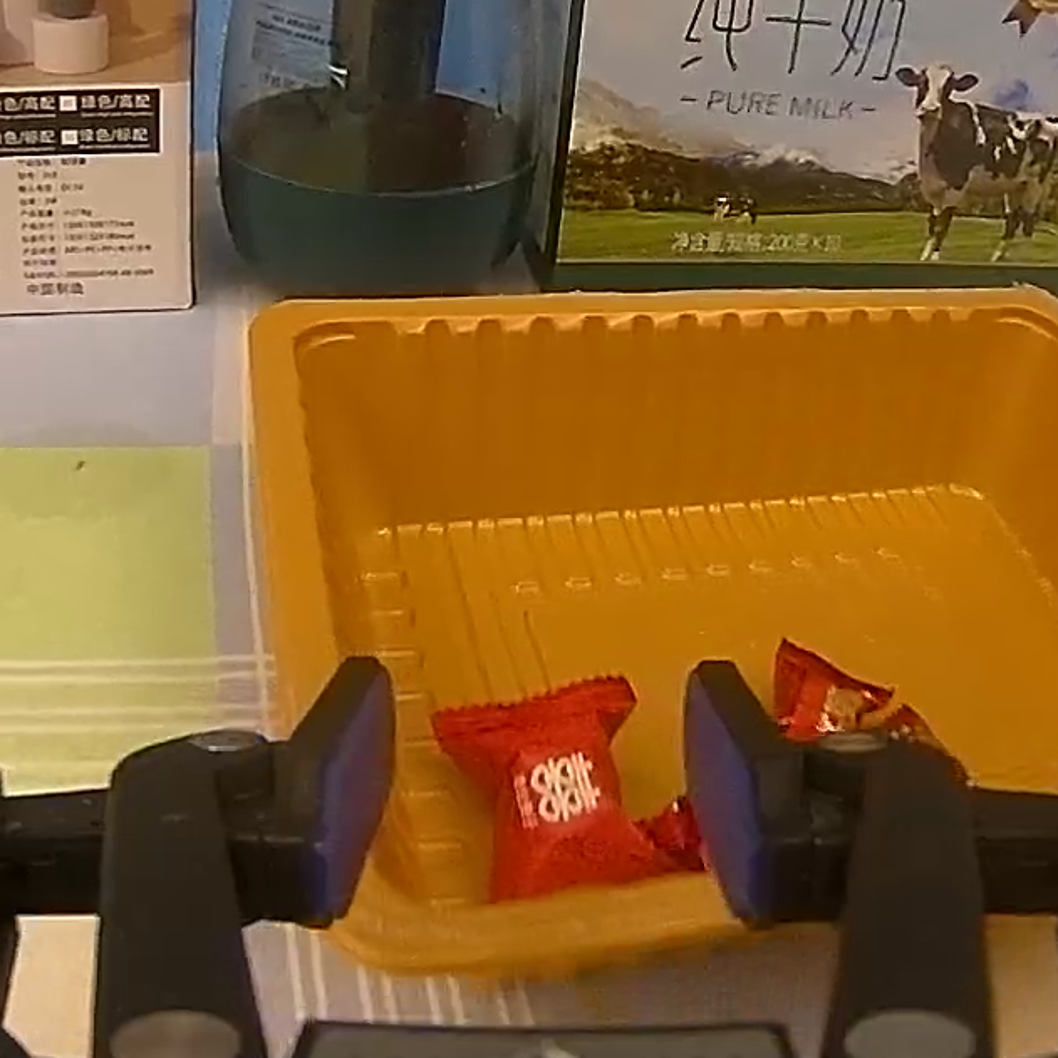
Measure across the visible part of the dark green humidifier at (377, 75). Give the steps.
Actual span ~ 11.8 cm
Edges: (222, 75), (534, 75)
Span in pixels = 534 - 222 = 312 px
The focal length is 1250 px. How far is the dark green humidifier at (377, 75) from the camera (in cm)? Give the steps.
Depth = focal length * actual span / span in pixels = 1250 * 11.8 / 312 = 47.3 cm
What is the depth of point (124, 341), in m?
0.448
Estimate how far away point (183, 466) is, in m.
0.392
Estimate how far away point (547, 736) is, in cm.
27.5
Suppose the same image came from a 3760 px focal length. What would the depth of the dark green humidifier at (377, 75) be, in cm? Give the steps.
Depth = focal length * actual span / span in pixels = 3760 * 11.8 / 312 = 142.2 cm
